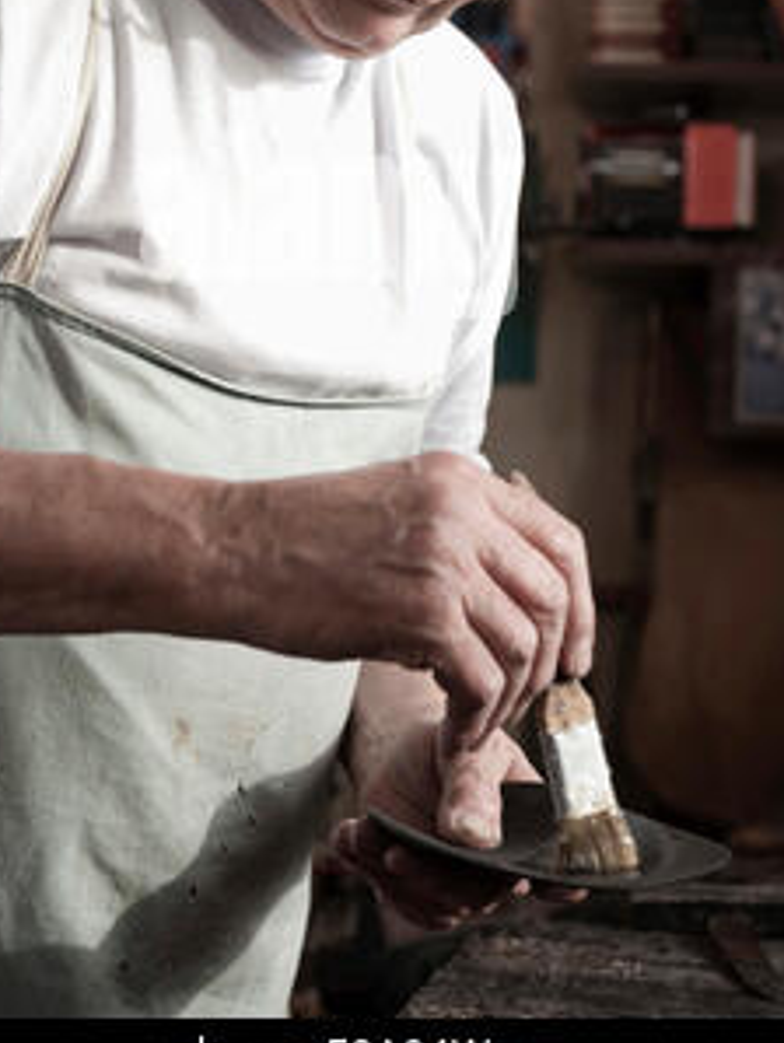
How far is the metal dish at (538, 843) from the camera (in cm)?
118.2
